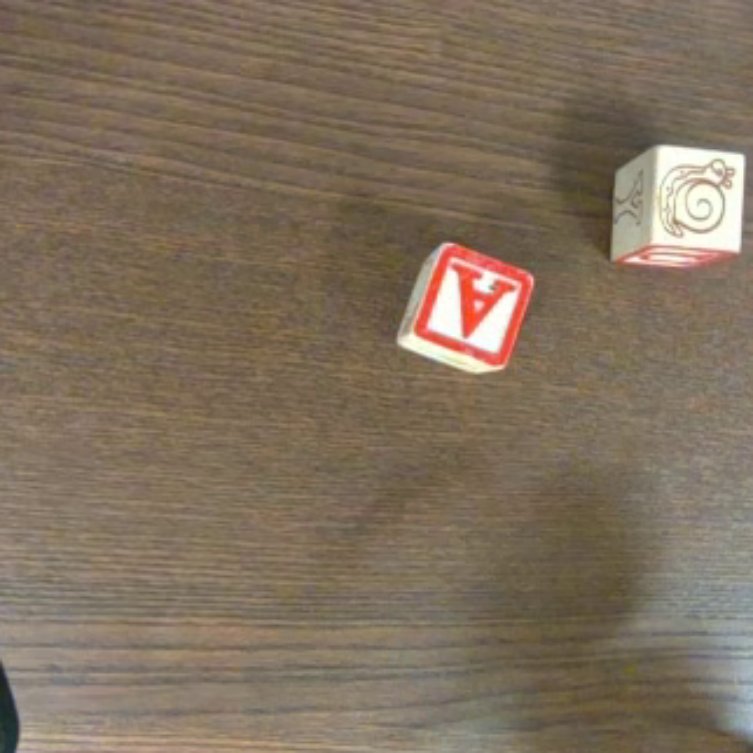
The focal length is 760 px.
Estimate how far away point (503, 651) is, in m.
0.258
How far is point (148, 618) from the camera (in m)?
0.242
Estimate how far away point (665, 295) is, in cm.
26.6
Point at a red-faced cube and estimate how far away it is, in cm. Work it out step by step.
Location: (471, 300)
Endpoints: (416, 291), (517, 328)
Span in pixels = sqrt((517 - 416)^2 + (328 - 291)^2) = 108 px
Real span ≈ 3.2 cm
Distance = focal length * real span / span in pixels = 760 * 3.2 / 108 = 22.5 cm
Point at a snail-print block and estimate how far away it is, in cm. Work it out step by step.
Location: (679, 188)
Endpoints: (613, 203), (741, 209)
Span in pixels = sqrt((741 - 613)^2 + (209 - 203)^2) = 128 px
Real span ≈ 4.0 cm
Distance = focal length * real span / span in pixels = 760 * 4.0 / 128 = 23.8 cm
